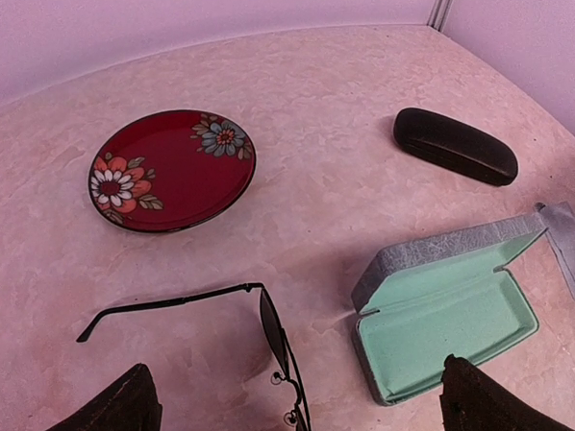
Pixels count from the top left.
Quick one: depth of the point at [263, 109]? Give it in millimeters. ~387 mm
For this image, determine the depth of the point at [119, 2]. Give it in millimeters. ~391 mm
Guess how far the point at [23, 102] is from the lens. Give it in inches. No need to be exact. ~15 in
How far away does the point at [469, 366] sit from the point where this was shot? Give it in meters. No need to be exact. ~0.08 m
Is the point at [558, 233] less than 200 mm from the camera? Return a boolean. false
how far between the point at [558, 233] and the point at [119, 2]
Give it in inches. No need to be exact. ~26 in
